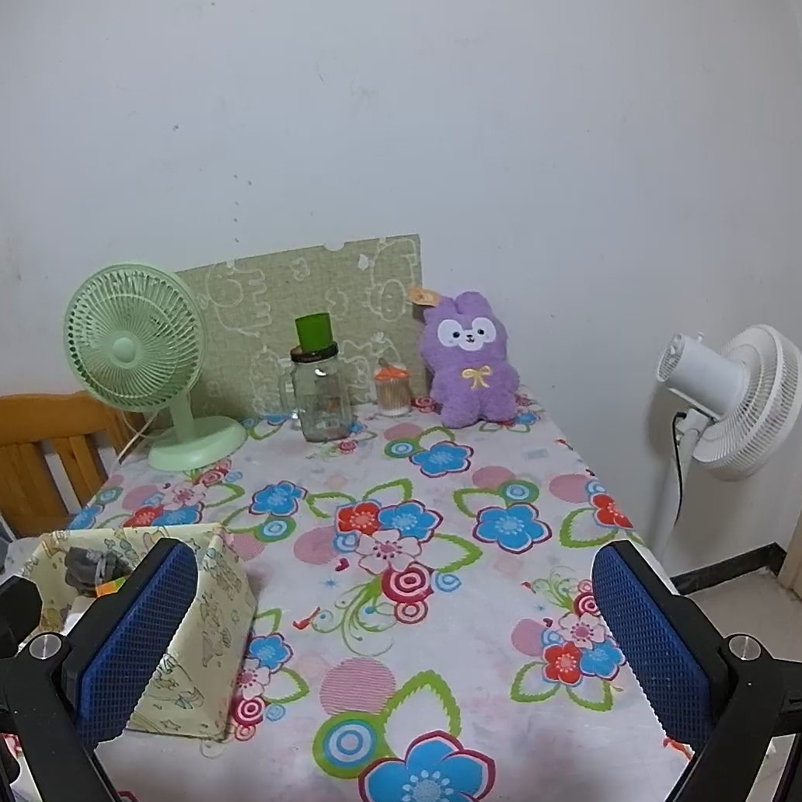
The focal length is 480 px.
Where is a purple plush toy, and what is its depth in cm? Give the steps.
Pixel: (464, 339)
Edges: (430, 369), (506, 350)
Size in pixels = √((506 − 430)² + (369 − 350)²) = 78 px
Physical size ≈ 12.1 cm
Depth = focal length × physical size ÷ size in pixels = 480 × 12.1 ÷ 78 = 74.5 cm
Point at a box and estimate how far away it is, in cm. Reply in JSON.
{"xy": [187, 697], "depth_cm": 24.6}
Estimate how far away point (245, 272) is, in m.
0.763
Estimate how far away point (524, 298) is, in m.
0.796
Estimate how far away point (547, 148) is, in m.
0.694
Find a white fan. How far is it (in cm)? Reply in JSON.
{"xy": [744, 392], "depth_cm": 64.9}
